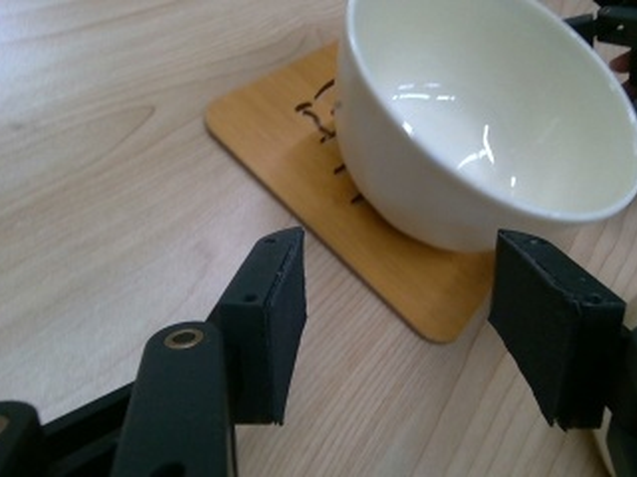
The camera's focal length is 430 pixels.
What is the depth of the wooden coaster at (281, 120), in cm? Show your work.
Physical span ≈ 14.3 cm
Opposite edges: (266, 75), (454, 336)
Span in pixels = sqrt((454 - 266)^2 + (336 - 75)^2) = 322 px
Distance = focal length * physical span / span in pixels = 430 * 14.3 / 322 = 19.1 cm
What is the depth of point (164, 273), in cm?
14.6
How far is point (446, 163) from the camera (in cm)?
12.2
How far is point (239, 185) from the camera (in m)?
0.172
